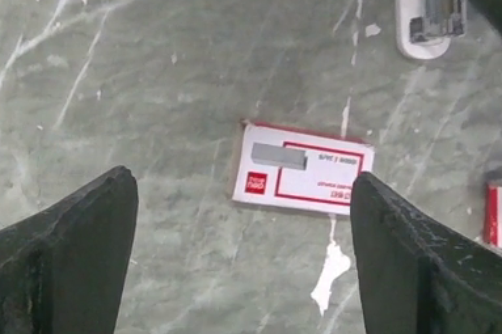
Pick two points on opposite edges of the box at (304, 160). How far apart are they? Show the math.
Physical size: about 3.8 cm
Edge pixels: (296, 209), (309, 131)
Apparent size = sqrt((309 - 296)^2 + (209 - 131)^2) = 79 px
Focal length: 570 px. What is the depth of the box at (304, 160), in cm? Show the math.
Distance from the camera = focal length * physical size / apparent size = 570 * 3.8 / 79 = 27.4 cm
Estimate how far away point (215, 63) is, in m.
0.275
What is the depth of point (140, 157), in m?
0.267
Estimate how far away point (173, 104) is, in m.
0.270
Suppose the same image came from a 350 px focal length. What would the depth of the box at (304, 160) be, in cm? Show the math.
Distance from the camera = focal length * physical size / apparent size = 350 * 3.8 / 79 = 16.8 cm
